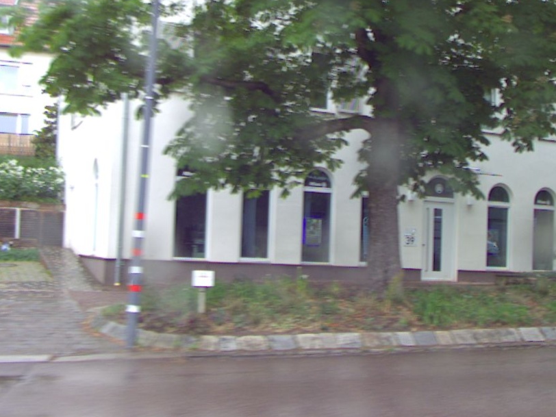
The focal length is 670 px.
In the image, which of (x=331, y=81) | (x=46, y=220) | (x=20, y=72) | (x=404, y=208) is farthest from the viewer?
(x=20, y=72)

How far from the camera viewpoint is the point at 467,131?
12.8 metres

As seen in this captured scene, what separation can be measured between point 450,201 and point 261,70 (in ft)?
32.3

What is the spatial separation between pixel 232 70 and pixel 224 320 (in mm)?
4192

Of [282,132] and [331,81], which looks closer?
[331,81]

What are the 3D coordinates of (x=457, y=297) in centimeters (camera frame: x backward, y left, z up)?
(-1021, -263, -127)

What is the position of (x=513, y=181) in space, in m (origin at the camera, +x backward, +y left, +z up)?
(-20.55, -6.87, 0.74)

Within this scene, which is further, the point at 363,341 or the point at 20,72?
the point at 20,72

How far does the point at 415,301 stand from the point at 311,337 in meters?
2.11

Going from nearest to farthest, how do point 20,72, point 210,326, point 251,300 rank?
point 210,326
point 251,300
point 20,72

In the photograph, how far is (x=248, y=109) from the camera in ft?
38.6

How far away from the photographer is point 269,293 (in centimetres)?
983

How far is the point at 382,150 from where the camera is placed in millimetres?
11517

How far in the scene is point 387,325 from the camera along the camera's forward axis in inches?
363

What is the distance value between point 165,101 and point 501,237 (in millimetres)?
10742

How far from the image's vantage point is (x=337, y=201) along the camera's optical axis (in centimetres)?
1800

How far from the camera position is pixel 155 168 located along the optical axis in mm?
15870

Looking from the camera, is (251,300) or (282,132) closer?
(251,300)

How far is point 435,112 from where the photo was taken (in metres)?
11.5

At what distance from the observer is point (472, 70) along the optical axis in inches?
542

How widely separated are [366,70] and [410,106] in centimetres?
110

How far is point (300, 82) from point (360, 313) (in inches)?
147

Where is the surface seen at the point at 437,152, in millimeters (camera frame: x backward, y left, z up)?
(-12041, -2744, 939)
